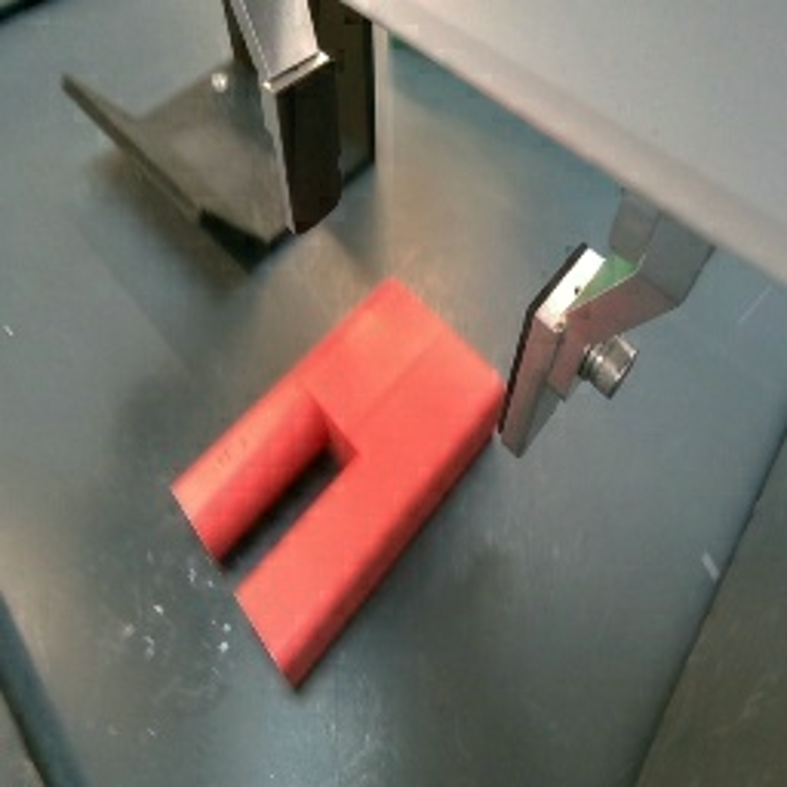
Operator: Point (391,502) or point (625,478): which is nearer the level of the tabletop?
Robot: Point (625,478) is lower.
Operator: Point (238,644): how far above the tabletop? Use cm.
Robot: Its height is 0.0 cm.
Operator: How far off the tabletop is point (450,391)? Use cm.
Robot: It's 2.4 cm up.
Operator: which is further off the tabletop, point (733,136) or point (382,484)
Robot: It's point (733,136).
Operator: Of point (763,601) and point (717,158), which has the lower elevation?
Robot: It's point (763,601).
